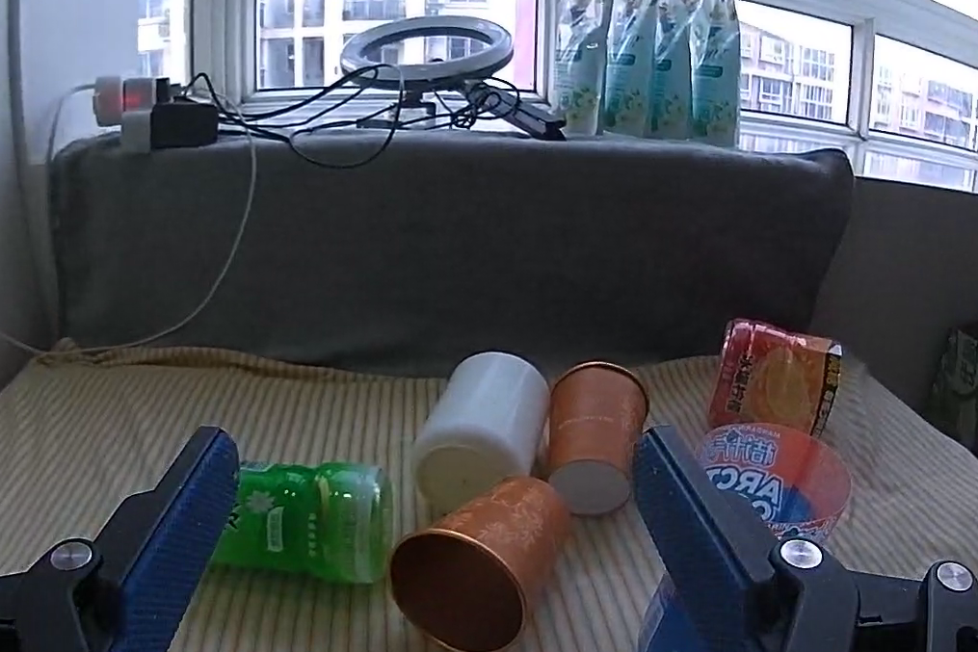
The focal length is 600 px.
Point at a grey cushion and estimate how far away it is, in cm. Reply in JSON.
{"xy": [438, 253], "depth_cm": 53.7}
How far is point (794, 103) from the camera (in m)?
1.315
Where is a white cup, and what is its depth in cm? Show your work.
Location: (482, 431)
Opposite edges: (433, 410), (532, 464)
Size in pixels = sqrt((532 - 433)**2 + (464 - 410)**2) = 113 px
True size ~ 6.7 cm
Distance from the camera = focal length * true size / size in pixels = 600 * 6.7 / 113 = 35.6 cm
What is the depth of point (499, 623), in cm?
24.8
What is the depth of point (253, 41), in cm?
120.7
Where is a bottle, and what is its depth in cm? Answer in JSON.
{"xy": [300, 518], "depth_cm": 27.1}
